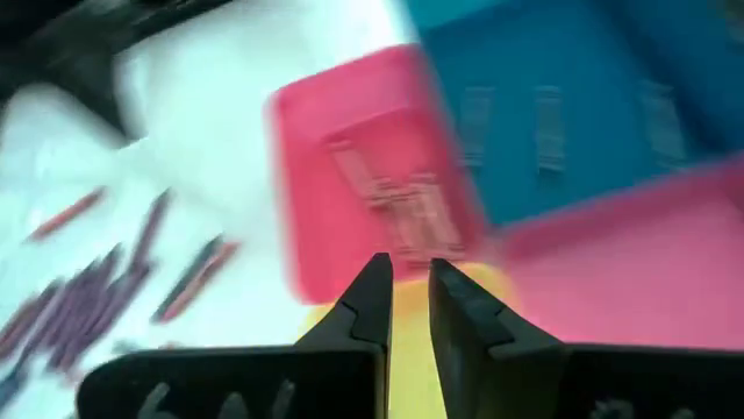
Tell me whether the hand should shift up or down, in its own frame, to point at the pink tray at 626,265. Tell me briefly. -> Move down.
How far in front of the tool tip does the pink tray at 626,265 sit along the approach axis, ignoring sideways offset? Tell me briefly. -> Around 13.6 cm forward.
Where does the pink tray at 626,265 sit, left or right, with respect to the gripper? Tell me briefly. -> Going by the photo, right.
